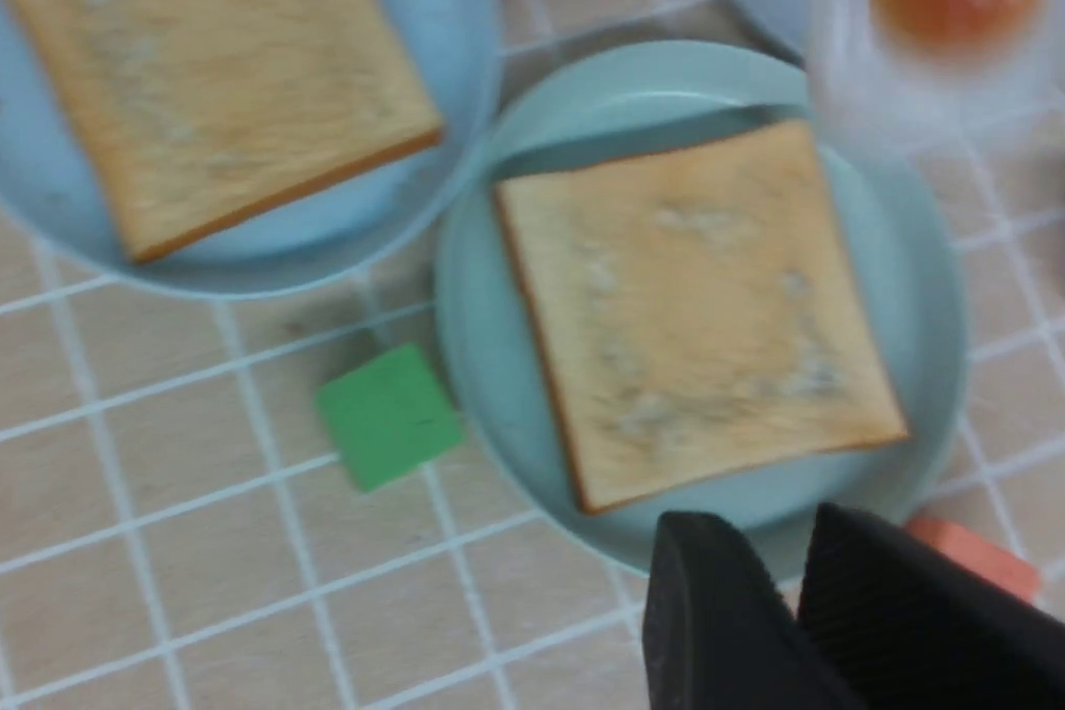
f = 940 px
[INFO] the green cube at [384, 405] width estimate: 1.4 inches.
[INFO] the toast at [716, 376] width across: 4.5 inches.
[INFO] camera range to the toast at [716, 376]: 12.3 inches.
